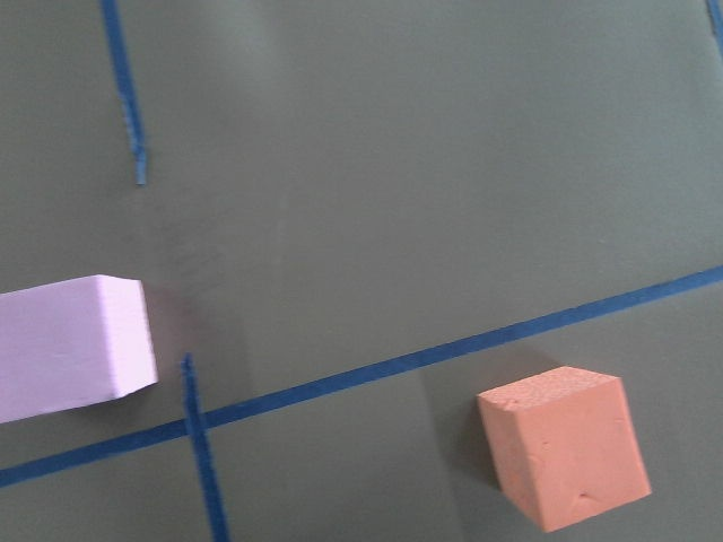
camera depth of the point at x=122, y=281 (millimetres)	279
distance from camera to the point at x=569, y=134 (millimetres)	342
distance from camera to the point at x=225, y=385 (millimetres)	308
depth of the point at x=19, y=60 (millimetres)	311
